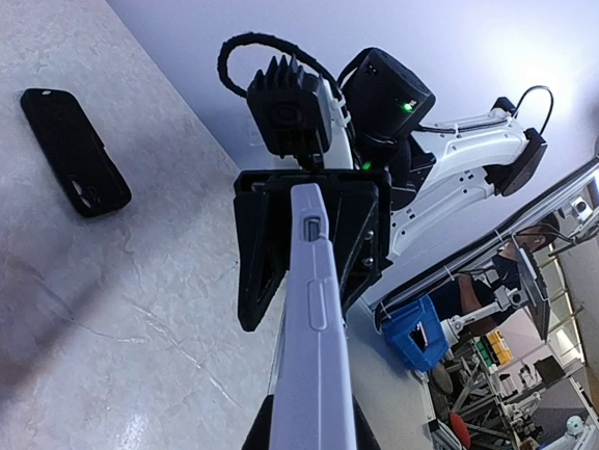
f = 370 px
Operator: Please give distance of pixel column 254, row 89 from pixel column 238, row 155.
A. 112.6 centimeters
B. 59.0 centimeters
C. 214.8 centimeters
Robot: B.
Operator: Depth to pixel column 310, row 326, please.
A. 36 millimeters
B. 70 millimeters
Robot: B.
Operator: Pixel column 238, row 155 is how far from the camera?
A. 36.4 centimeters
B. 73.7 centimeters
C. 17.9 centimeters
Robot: B.
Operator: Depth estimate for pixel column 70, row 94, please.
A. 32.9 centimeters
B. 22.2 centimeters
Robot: A.
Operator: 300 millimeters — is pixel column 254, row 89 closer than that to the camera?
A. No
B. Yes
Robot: B.
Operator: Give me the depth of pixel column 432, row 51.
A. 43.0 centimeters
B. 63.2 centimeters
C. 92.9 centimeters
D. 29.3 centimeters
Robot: B.
